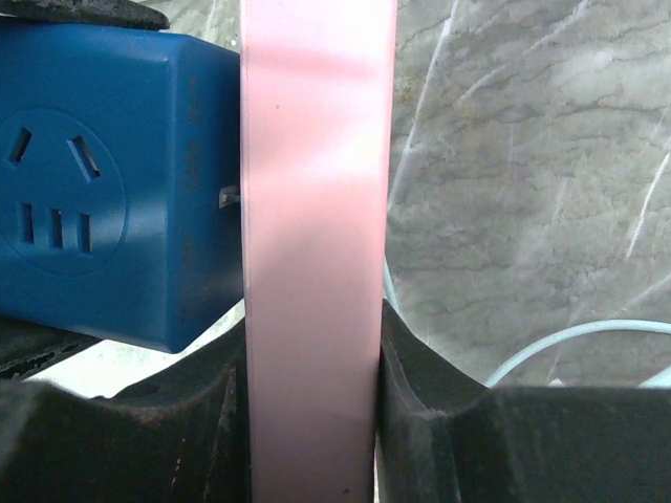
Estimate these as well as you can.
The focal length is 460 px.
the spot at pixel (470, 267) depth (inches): 6.2
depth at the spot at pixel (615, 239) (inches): 5.3
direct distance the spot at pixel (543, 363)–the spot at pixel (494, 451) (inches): 5.1
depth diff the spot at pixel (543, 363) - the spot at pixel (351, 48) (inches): 2.7
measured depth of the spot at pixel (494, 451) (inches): 1.3
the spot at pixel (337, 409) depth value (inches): 3.8
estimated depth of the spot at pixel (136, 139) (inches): 3.1
